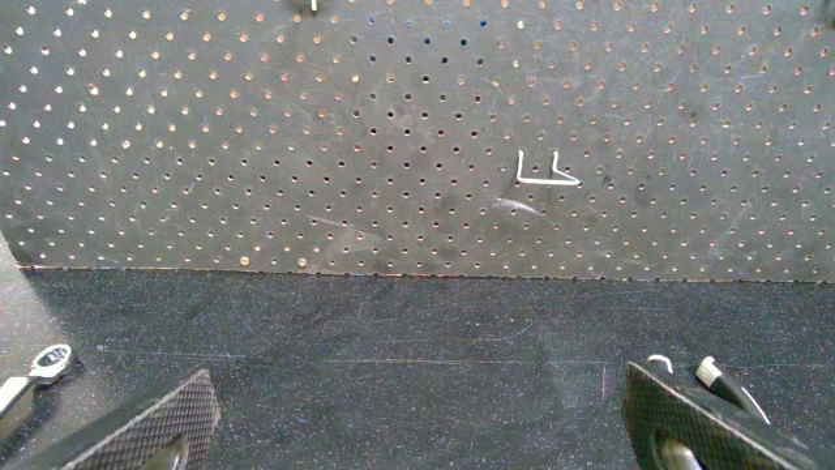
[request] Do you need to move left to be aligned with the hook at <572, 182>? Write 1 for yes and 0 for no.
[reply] 0
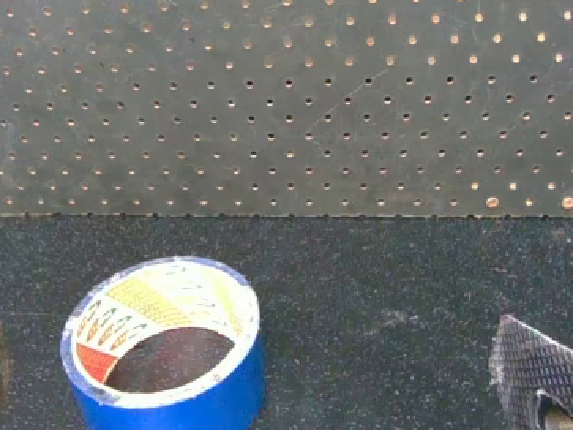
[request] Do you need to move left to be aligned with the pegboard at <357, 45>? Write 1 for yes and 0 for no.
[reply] 0
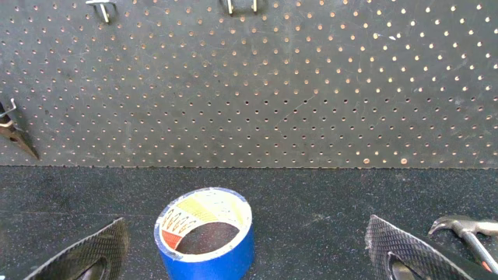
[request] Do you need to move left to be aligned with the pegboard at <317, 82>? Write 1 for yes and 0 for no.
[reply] 0
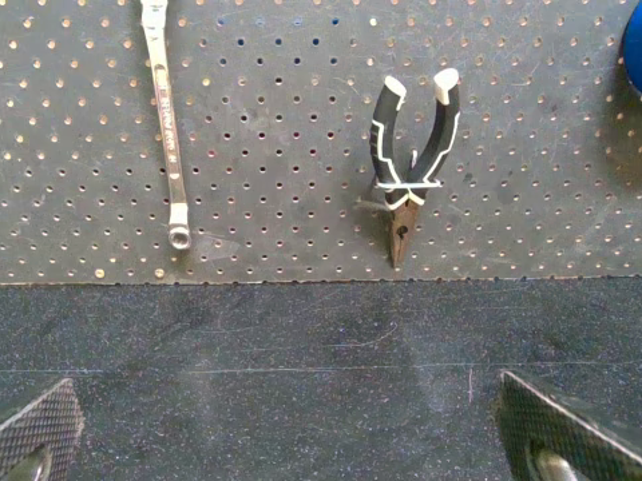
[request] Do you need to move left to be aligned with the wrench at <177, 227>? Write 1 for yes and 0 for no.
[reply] 1
